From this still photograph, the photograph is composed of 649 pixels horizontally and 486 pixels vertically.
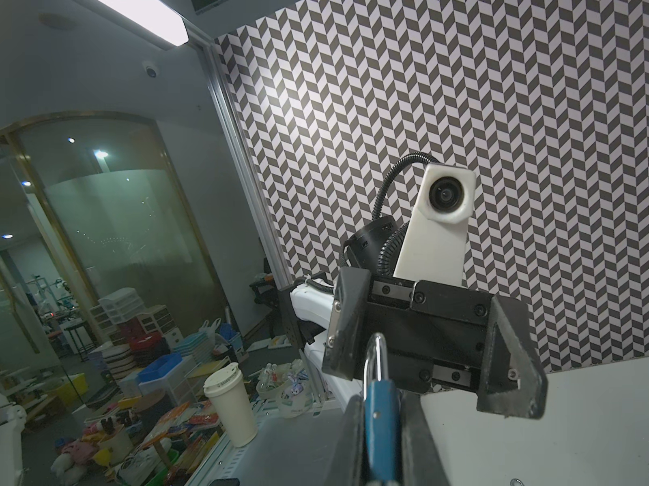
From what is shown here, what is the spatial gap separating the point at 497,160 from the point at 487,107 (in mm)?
108

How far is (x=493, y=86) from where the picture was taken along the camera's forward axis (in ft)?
1.737

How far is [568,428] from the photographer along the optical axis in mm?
408

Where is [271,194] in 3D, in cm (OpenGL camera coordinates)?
(-12.1, 11.2, -73.2)

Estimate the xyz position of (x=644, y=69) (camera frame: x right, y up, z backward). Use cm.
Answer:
(62.7, 32.8, -43.7)

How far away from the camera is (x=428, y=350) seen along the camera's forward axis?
0.155m

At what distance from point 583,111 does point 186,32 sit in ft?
2.641

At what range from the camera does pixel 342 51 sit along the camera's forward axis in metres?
0.613

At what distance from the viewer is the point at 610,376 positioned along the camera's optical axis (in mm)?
459

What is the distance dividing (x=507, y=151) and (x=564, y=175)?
0.134 meters

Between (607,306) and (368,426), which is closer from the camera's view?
(368,426)

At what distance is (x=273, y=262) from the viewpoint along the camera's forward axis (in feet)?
2.473

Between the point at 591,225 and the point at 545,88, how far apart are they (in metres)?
0.302

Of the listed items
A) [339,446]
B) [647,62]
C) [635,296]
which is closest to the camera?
[339,446]

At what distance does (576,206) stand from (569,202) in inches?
0.71

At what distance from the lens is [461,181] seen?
157mm

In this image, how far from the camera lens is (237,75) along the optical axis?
69.6cm

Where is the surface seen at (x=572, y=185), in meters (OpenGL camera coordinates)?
(0.548, 0.123, -0.512)

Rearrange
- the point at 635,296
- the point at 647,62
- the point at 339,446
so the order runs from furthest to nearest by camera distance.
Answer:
1. the point at 635,296
2. the point at 647,62
3. the point at 339,446

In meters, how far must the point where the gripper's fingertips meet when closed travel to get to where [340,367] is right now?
0.059

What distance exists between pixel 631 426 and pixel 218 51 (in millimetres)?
1093

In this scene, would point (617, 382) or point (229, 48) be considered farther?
point (229, 48)

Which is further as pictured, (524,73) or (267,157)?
(267,157)

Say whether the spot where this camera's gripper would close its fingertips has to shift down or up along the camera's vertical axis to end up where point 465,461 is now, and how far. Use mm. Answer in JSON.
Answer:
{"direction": "down", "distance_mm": 326}

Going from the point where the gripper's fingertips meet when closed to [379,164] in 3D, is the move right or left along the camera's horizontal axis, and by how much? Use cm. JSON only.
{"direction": "right", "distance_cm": 11.9}

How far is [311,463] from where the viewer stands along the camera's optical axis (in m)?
0.590

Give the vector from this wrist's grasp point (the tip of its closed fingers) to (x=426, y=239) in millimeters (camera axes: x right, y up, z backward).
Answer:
(51, 58, -81)
